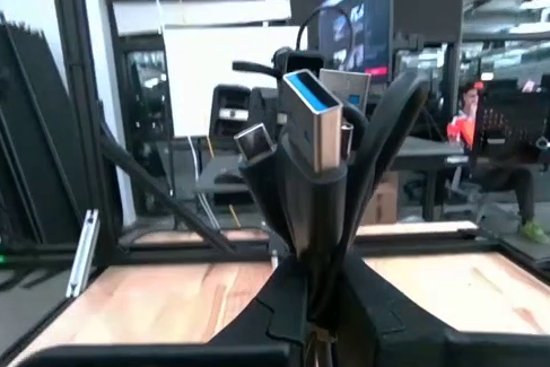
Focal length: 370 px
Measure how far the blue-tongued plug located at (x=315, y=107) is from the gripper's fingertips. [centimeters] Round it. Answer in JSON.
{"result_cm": 5}

